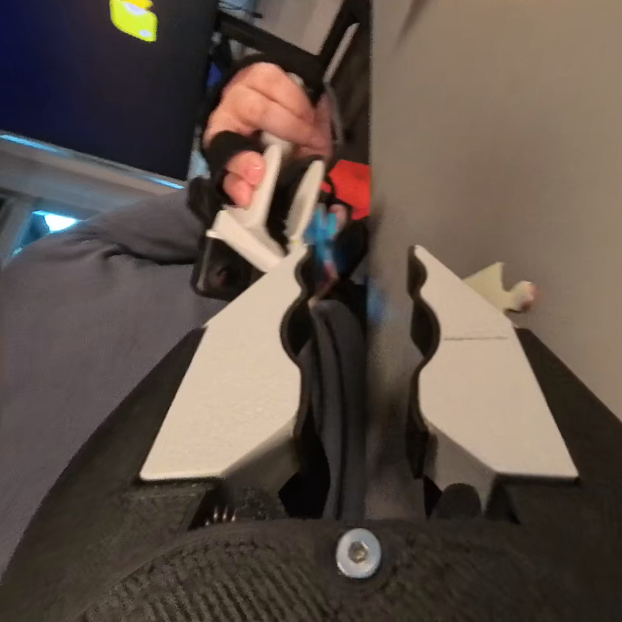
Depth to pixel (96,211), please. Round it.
About 409 centimetres.
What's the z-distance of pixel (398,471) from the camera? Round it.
About 22 centimetres.
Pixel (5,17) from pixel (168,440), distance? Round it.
About 213 centimetres.
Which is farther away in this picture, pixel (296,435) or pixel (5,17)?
Pixel (5,17).
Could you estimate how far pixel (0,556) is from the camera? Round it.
About 28 centimetres.
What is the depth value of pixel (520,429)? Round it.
About 7 centimetres.
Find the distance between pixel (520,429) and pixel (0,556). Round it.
About 34 centimetres.
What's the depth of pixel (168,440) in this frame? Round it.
About 7 centimetres.
